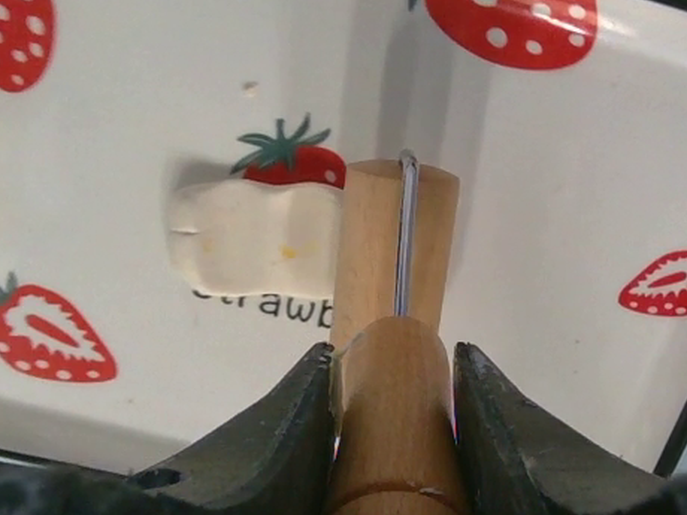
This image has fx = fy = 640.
Question: Depth comparison between the spot at pixel (317, 139) and the spot at pixel (448, 418): which is farther? Return JSON.
Answer: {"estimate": "spot at pixel (317, 139)"}

Question: Need to know if the spot at pixel (684, 364) is further from the camera than the spot at pixel (486, 445). Return JSON.
Answer: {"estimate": true}

Question: Could you estimate how far the spot at pixel (27, 173) is from the camera (millimeters)? Return JSON.
Answer: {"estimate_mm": 283}

